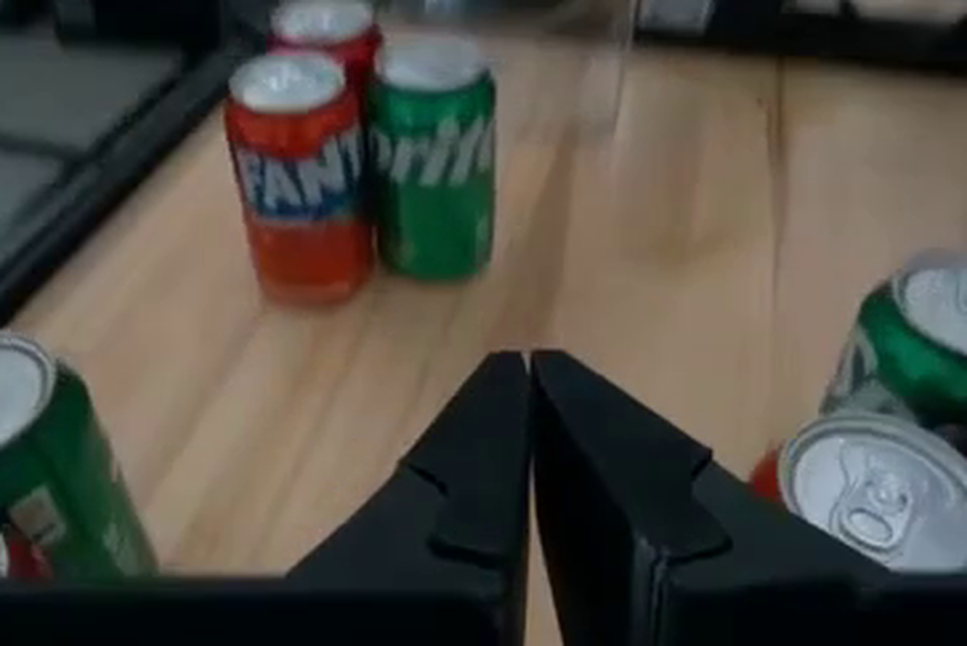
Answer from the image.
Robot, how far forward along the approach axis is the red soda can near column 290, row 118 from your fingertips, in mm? 286
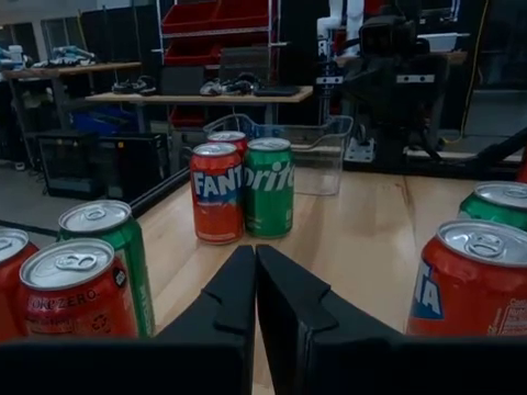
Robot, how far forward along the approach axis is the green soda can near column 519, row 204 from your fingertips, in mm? 140
